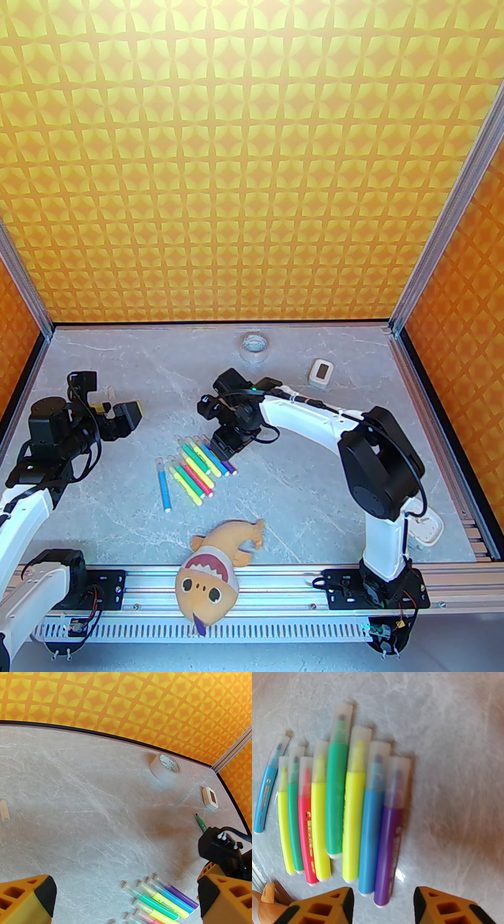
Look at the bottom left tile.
Question: How distant is the loose cap at <4, 810> from the gripper fingertips?
Answer: Approx. 25.8 centimeters.

Question: left or right of the jaws: the uncapped green pen at <200, 821>
Answer: Right.

Question: How far into the scene is the uncapped green pen at <200, 821>, counting from the camera?
Answer: Approx. 47.1 centimeters.

